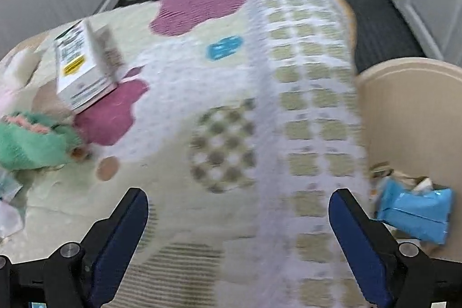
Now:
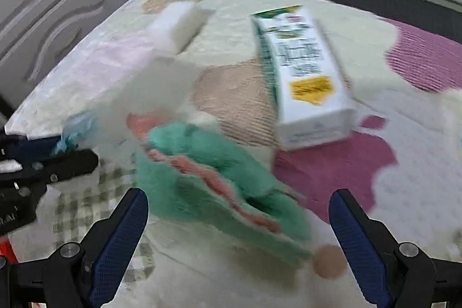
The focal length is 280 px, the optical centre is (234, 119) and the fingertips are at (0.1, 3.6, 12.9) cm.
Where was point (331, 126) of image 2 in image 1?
[91, 83]
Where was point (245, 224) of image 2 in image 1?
[33, 136]
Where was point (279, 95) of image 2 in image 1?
[59, 79]
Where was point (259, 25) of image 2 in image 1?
[56, 44]
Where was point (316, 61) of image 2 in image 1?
[80, 49]
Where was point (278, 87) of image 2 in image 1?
[59, 75]
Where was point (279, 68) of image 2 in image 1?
[60, 64]
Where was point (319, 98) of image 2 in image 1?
[77, 69]
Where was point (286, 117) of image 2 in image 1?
[60, 89]
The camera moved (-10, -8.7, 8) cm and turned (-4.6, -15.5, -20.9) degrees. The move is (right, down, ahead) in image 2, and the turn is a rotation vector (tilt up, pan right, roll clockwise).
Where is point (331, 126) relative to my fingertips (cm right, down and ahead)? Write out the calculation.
Same point in image 1: (91, 83)
Lens distortion: too large to triangulate
Depth ≈ 16.1 cm
Right of the camera ≈ 5.8 cm
Down from the camera ≈ 0.4 cm
Offset = (right, down, depth) − fingertips = (5.8, 0.4, 16.1) − (0.1, 3.6, 12.9) = (5.7, -3.2, 3.2) cm
Would closing now pinch that exact spot? no
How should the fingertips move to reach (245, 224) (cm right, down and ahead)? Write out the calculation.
Same point in image 1: (33, 136)
Lens distortion: too large to triangulate
Depth ≈ 12.4 cm
Right of the camera ≈ 0.5 cm
Down from the camera ≈ 4.9 cm
Offset = (right, down, depth) − fingertips = (0.5, 4.9, 12.4) − (0.1, 3.6, 12.9) = (0.4, 1.3, -0.5) cm
Would closing now pinch that exact spot? maybe
